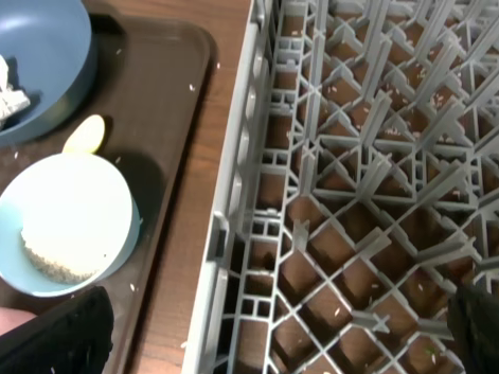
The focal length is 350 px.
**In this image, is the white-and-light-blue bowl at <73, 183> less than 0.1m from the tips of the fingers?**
no

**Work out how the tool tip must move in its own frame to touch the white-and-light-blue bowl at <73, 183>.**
0.184m to the left, 0.054m down, 0.212m forward

